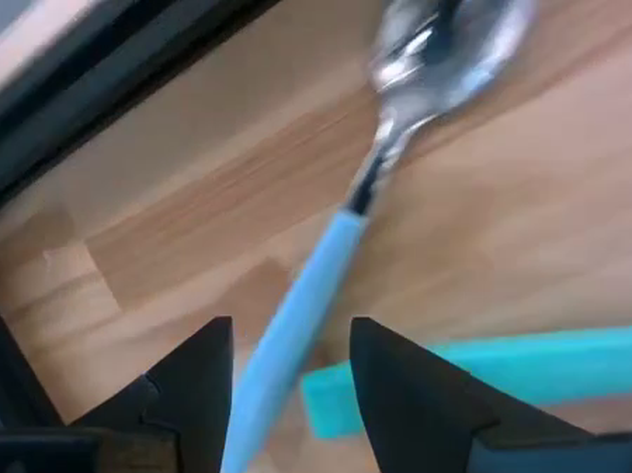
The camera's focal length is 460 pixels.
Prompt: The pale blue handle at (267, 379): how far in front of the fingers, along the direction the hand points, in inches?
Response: About 0.7 in.

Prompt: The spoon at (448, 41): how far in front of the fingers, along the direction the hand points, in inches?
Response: About 1.0 in.

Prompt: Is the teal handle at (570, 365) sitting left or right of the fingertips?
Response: Right.

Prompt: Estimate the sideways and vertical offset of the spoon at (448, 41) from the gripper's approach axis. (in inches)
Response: Right by 1.5 in; up by 2.6 in.

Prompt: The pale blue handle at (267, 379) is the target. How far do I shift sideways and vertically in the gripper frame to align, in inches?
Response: Left by 0.2 in; down by 1.0 in.

